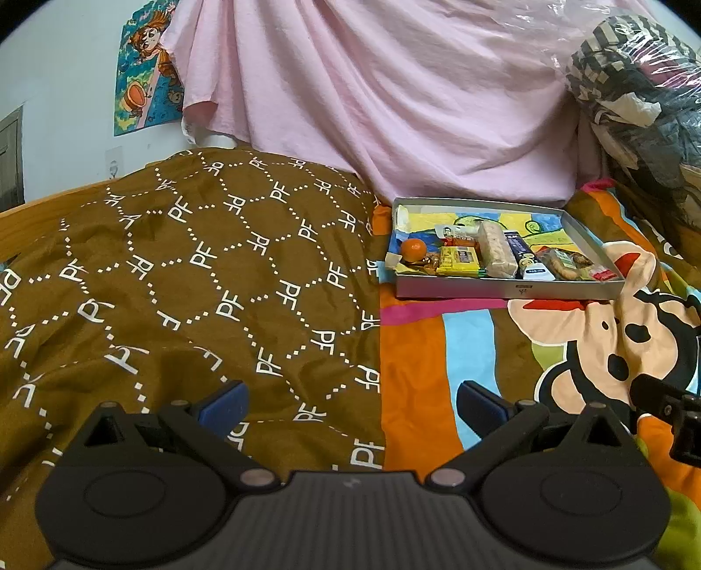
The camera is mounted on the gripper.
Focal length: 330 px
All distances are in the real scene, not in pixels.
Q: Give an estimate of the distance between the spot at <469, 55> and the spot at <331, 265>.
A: 54.5 cm.
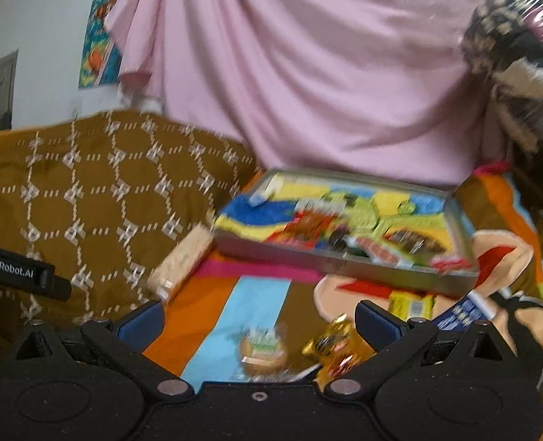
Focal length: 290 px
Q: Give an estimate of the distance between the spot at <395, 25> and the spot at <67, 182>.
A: 72.1 cm.
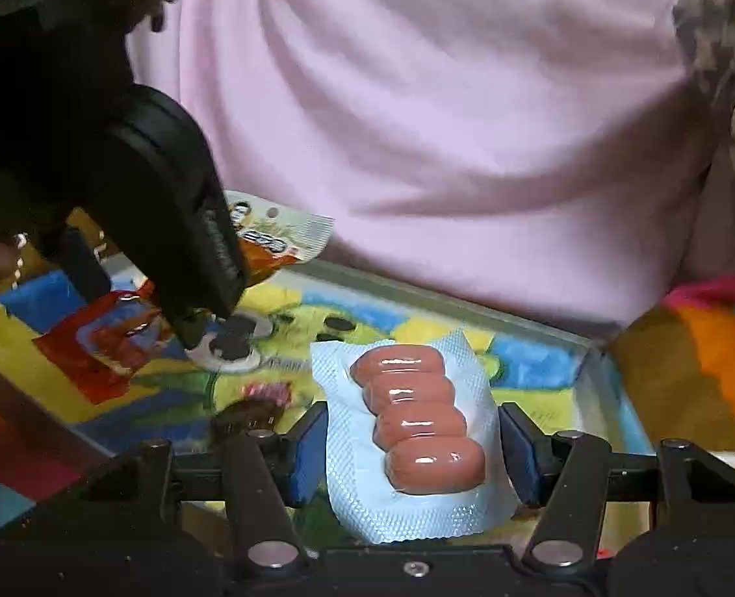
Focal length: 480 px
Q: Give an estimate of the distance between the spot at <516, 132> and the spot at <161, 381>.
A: 36.4 cm.
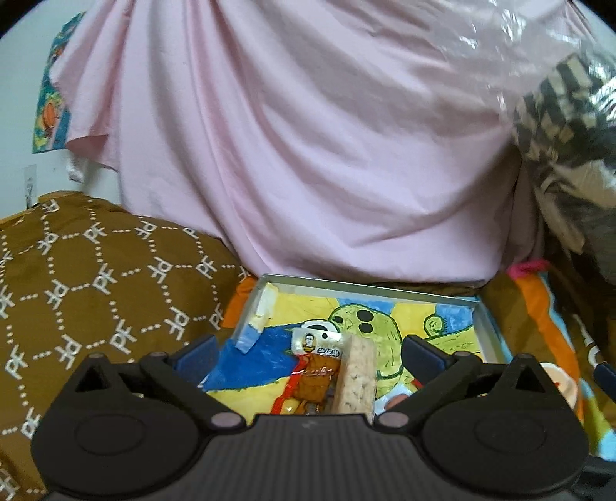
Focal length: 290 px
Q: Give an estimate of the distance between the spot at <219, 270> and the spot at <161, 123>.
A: 26.2 cm.
